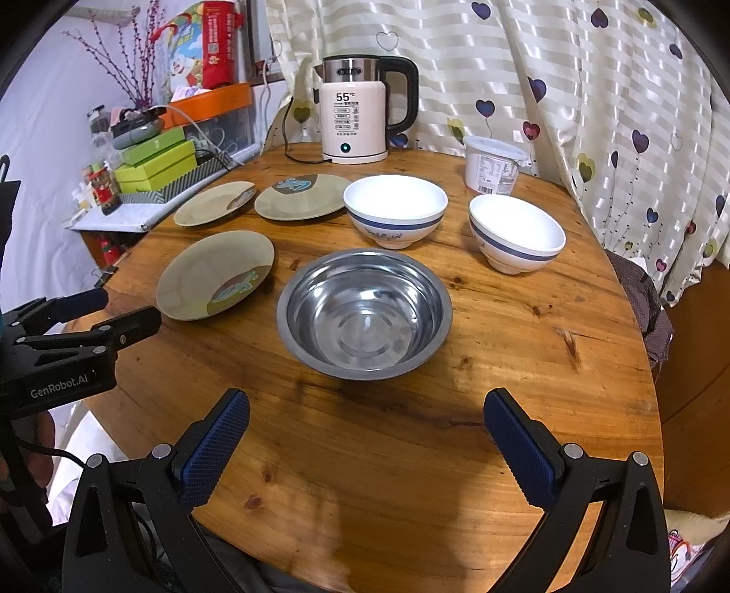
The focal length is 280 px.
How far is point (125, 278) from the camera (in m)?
0.303
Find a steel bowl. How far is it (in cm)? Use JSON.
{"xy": [365, 313], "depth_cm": 24.7}
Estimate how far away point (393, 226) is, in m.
0.255
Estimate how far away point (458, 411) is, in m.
0.186
